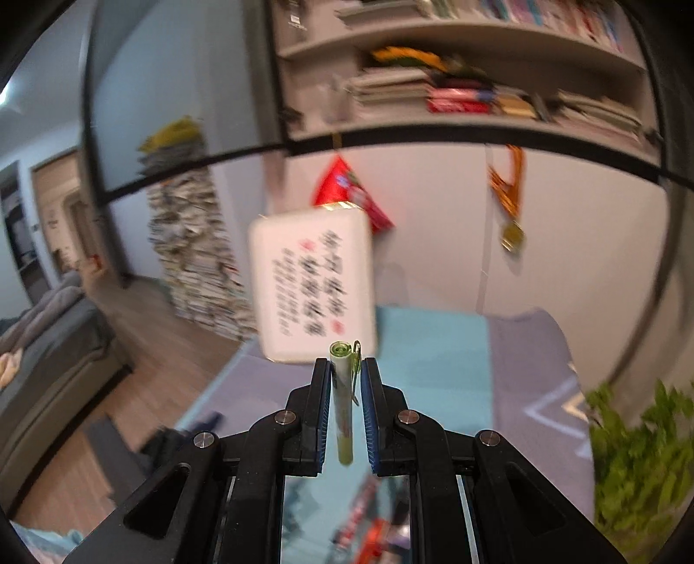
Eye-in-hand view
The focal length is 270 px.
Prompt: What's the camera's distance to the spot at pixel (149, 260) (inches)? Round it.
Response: 83in.

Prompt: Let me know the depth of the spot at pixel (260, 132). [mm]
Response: 565mm.

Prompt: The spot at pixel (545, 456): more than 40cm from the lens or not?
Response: No.

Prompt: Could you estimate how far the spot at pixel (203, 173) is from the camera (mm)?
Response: 837mm.

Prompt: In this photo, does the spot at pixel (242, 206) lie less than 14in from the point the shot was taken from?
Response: No.

